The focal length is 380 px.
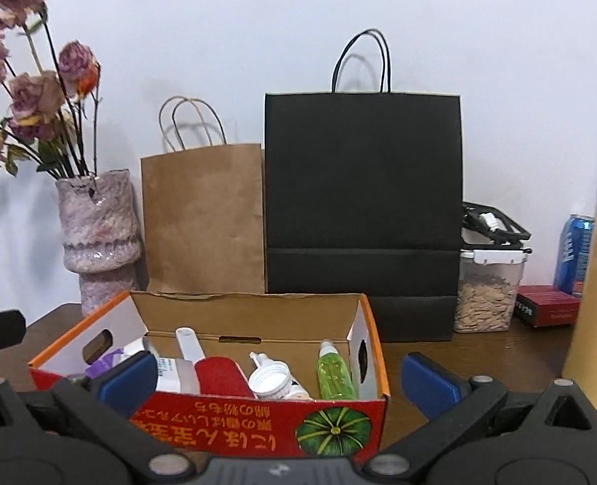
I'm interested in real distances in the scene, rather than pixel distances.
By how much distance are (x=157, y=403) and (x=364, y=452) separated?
0.572 feet

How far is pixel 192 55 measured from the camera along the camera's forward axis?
550mm

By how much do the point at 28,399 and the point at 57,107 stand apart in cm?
49.1

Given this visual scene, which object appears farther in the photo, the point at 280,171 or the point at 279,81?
the point at 279,81

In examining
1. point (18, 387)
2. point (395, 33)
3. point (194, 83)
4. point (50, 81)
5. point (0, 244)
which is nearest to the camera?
point (18, 387)

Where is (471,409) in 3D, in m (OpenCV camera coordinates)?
(0.039, 0.037, 0.072)

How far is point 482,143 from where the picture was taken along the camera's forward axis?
0.544 meters

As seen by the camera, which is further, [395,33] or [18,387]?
[395,33]

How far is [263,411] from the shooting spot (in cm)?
26.3

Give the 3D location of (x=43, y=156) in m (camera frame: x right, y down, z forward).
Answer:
(-0.402, -0.144, 0.484)

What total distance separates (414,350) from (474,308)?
111 mm

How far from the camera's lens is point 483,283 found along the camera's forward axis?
0.482 m

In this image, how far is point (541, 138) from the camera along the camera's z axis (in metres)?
0.528

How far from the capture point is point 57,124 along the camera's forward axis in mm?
430

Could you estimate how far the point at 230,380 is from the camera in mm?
353

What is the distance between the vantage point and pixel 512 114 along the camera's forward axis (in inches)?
20.71

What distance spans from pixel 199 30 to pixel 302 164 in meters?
0.313

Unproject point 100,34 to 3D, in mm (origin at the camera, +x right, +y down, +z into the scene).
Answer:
(-360, -396, 548)

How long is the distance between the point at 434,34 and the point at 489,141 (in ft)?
0.645

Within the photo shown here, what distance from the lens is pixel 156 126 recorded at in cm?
58.2

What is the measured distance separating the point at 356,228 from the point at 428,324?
16.6cm

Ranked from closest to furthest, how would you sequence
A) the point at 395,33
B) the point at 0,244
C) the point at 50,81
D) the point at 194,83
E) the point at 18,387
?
1. the point at 18,387
2. the point at 50,81
3. the point at 395,33
4. the point at 194,83
5. the point at 0,244

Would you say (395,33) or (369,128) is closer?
(369,128)
